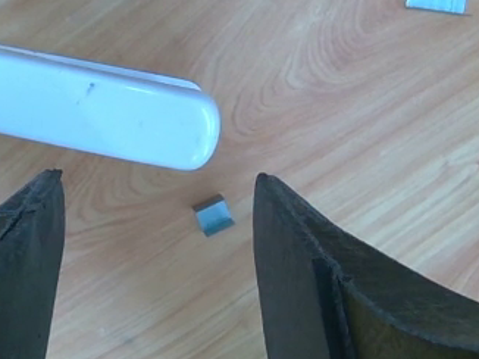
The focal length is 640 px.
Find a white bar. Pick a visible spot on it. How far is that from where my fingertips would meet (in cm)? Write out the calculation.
Where the fingertips would meet: at (156, 186), depth ~ 14.9 cm
White bar: at (127, 114), depth ~ 22.0 cm
Ahead = object depth - fingertip depth = 22.0 - 14.9 = 7.1 cm
Right of the fingertips ~ -1.1 cm
Down from the fingertips ~ -1.7 cm
Distance = sqrt(ahead**2 + right**2 + down**2) = sqrt(7.1**2 + (-1.1)**2 + (-1.7)**2) = 7.4 cm
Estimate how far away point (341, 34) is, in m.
0.280
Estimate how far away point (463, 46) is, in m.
0.290
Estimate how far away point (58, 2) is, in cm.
26.1
